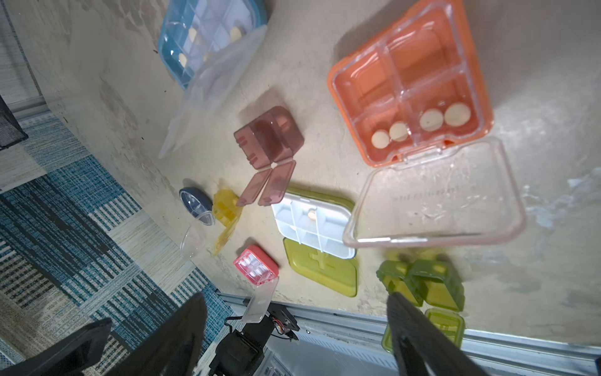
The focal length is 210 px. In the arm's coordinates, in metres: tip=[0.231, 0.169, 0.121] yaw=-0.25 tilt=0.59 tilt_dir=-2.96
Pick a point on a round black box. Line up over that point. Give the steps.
Round black box: pixel (193, 200)
Where the gripper would land: (371, 170)
Error right in the image ≈ -0.258 m
Error up in the image ≈ -0.141 m
Image right, in the arm's axes = (cos(yaw), sin(yaw)) = (cos(-0.25), sin(-0.25)) = (0.969, -0.247)
Image up, in the arm's axes = (-sin(yaw), cos(yaw)) = (0.247, 0.969)
Move = error right × image right + error up × image up = -0.258 × (0.969, -0.247) + (-0.141) × (0.247, 0.969) = (-0.285, -0.073) m
New position = tip + move = (0.231, 0.169) + (-0.285, -0.073) = (-0.054, 0.096) m
Length of the move = √((-0.285)² + (-0.073)²) = 0.294 m
Lined up before moving (within 0.02 m)? 0.294 ≥ 0.02, so no
